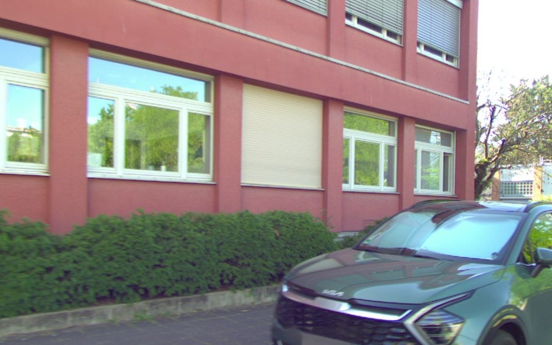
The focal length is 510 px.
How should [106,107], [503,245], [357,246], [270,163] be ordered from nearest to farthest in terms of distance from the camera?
[503,245], [357,246], [270,163], [106,107]

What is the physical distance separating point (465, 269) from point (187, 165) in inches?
239

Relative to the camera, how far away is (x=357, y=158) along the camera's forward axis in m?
14.8

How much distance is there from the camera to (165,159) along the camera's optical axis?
10.7m

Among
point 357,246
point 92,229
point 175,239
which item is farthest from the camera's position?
point 175,239

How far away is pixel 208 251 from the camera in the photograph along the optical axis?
22.7 feet

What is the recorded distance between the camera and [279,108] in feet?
34.6

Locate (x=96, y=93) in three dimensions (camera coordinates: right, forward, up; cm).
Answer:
(-280, 787, 118)

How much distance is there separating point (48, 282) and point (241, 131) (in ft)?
16.1

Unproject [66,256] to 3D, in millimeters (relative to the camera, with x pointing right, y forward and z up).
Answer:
(-2384, 5581, -916)

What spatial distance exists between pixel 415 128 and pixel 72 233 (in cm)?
997

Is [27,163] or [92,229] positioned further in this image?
[27,163]

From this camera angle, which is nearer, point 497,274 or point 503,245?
point 497,274

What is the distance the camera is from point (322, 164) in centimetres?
1136

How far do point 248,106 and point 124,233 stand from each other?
14.9 feet

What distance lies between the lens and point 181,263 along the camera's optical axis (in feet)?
21.6

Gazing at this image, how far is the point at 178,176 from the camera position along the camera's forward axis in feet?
29.0

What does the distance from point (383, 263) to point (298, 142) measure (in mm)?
7037

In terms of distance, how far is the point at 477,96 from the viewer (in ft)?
51.7

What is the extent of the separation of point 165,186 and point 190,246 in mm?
2145

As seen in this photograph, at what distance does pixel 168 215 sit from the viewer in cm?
696

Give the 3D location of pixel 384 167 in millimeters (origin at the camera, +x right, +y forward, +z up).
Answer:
(2750, 13075, 94)
